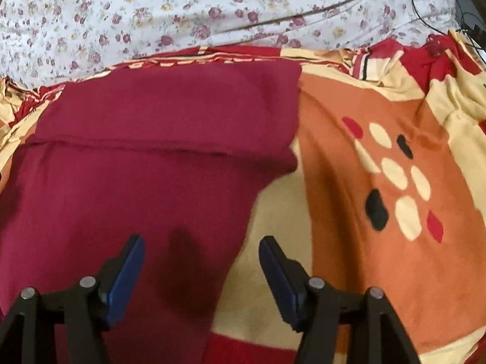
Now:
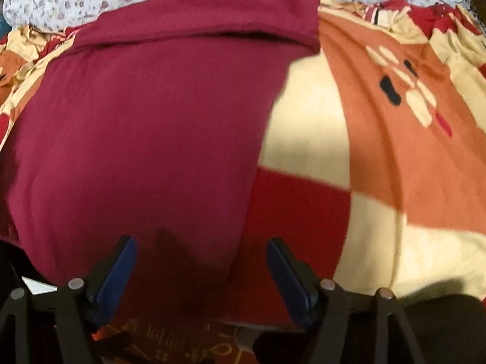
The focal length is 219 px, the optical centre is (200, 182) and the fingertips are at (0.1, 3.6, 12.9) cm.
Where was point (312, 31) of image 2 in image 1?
[288, 144]
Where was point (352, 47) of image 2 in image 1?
[337, 143]
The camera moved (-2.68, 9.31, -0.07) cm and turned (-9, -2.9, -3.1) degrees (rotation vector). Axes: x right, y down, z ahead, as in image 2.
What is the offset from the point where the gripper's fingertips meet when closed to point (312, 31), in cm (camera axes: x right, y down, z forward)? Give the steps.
Same point in image 1: (288, 144)
Lens distortion: too large to triangulate
Estimated depth ≈ 15.5 cm
Right of the camera ≈ 11.0 cm
Down from the camera ≈ -14.8 cm
From the fingertips = (right, down, depth) − fingertips = (11.0, -14.8, 15.5) − (0.1, 3.6, 12.9) = (10.9, -18.4, 2.6) cm
Would the fingertips close on that exact spot? no
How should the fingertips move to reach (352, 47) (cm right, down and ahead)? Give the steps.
Same point in image 1: (337, 143)
Lens distortion: too large to triangulate
Estimated depth ≈ 15.6 cm
Right of the camera ≈ 16.2 cm
Down from the camera ≈ -14.3 cm
From the fingertips = (right, down, depth) − fingertips = (16.2, -14.3, 15.6) − (0.1, 3.6, 12.9) = (16.1, -17.9, 2.7) cm
Would the fingertips close on that exact spot? no
